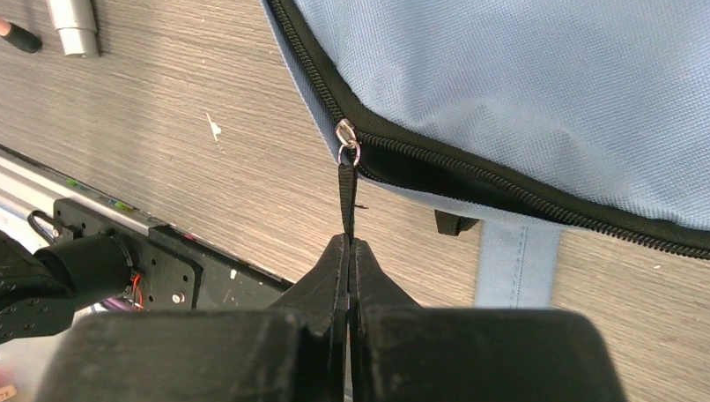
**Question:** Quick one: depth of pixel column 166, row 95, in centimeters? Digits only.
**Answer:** 32.6

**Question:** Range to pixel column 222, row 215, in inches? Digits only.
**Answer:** 12.8

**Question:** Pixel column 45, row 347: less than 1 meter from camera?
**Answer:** yep

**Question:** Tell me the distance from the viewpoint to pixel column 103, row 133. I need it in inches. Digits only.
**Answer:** 14.5

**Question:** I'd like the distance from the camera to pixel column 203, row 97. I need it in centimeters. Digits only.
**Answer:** 31.0

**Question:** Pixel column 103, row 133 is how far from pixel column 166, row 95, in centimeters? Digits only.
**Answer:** 9.6

